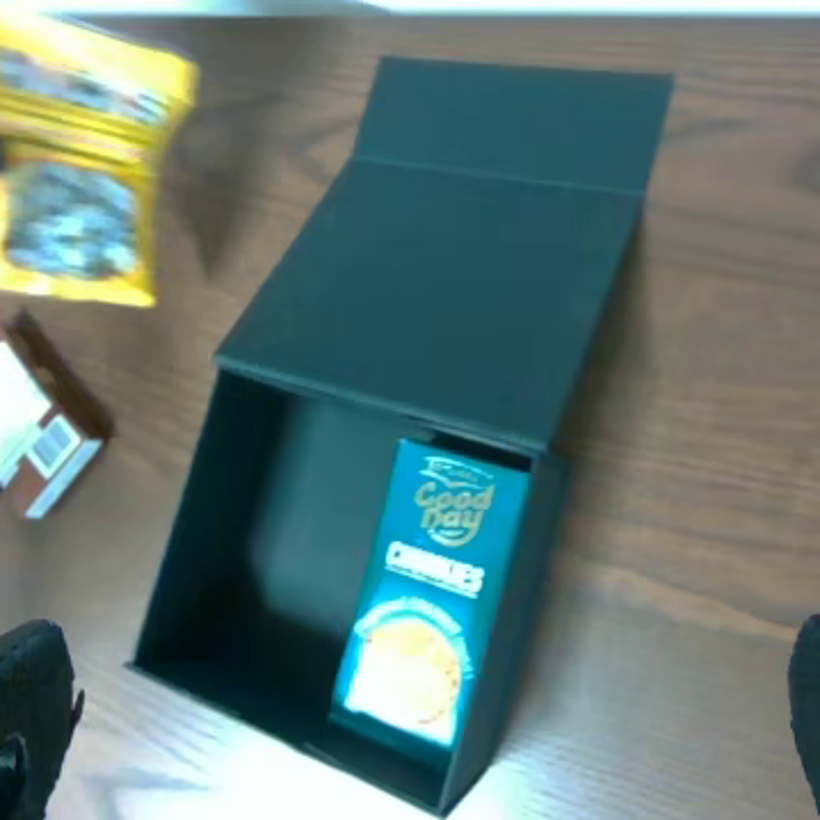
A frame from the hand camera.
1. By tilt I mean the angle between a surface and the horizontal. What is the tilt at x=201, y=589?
88°.
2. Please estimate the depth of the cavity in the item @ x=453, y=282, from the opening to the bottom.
3.1 inches.
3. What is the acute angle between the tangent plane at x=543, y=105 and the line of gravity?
88°.
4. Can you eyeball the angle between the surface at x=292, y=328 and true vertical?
63°.
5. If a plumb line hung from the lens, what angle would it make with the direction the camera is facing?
23°.
